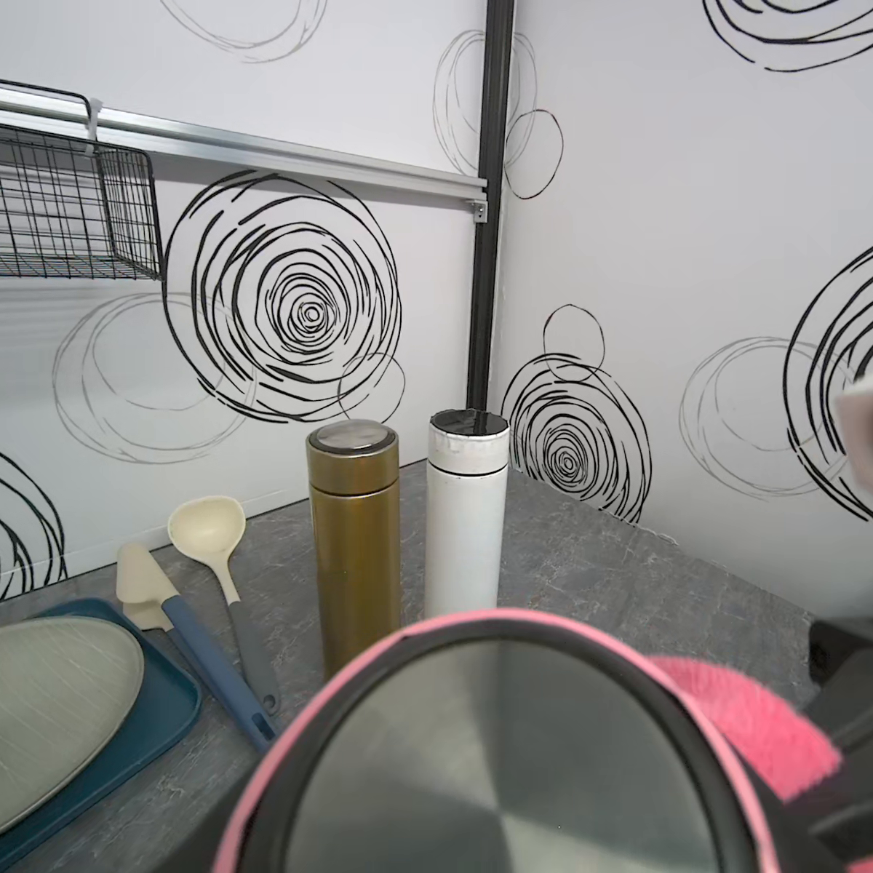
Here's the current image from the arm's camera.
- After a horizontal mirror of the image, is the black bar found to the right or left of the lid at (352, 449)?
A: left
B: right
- A
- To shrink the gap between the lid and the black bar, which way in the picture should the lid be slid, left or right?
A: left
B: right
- B
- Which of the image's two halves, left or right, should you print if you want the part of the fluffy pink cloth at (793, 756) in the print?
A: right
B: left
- A
